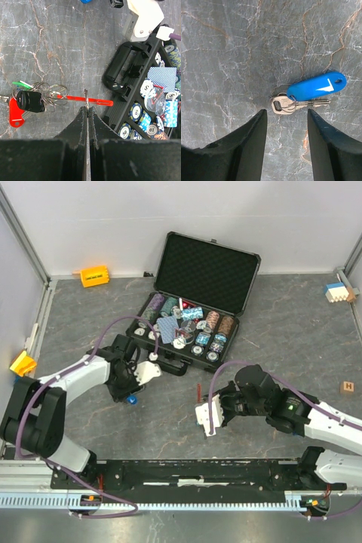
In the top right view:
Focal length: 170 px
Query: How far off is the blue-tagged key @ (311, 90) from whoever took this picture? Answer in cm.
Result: 12.6
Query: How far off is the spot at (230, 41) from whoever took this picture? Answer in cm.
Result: 12.1
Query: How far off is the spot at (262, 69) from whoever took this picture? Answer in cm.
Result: 13.2
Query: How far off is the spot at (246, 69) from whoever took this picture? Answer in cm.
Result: 13.5
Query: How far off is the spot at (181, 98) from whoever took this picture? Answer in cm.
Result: 17.4
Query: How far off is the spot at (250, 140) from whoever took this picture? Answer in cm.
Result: 8.2
